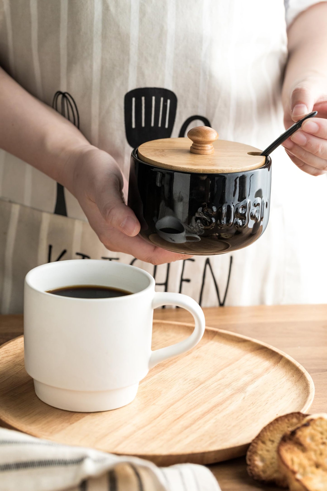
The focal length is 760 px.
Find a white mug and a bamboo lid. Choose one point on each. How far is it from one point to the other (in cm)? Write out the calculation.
White mug: at (94, 334), depth ≈ 54.3 cm
Bamboo lid: at (200, 153), depth ≈ 59.2 cm
Offset across the image ≈ 15.7 cm
Depth offset = 59.2 − 54.3 = 4.9 cm
Distance = √(offset across the image² + depth offset²) = √(15.7² + 4.9²) = 16.4 cm
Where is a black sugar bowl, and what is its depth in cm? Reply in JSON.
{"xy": [199, 193], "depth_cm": 55.8}
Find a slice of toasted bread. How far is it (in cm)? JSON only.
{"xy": [269, 450], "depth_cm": 52.8}
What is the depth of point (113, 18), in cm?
75.7
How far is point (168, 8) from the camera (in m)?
0.760
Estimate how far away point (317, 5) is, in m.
0.852
